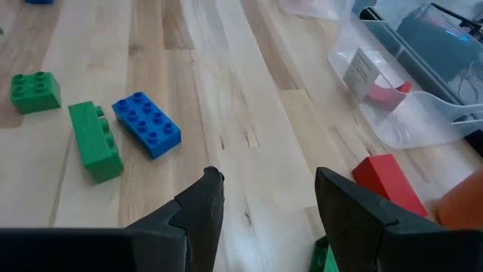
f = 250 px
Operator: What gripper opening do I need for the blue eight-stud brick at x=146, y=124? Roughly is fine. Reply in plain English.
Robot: From the image, the width of the blue eight-stud brick at x=146, y=124 is estimated at 3 cm.
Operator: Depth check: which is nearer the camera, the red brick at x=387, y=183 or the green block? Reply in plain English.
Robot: Between the red brick at x=387, y=183 and the green block, the one that comes first in depth is the green block.
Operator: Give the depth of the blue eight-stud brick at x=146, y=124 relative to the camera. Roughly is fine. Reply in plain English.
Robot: Relative to the camera, the blue eight-stud brick at x=146, y=124 sits at a depth of 22 cm.
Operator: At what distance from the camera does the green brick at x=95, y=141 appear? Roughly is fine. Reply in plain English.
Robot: The image puts the green brick at x=95, y=141 at a depth of 19 cm.
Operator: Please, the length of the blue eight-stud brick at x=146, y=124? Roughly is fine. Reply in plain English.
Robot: Measured along its longest side, the blue eight-stud brick at x=146, y=124 is about 7 cm.
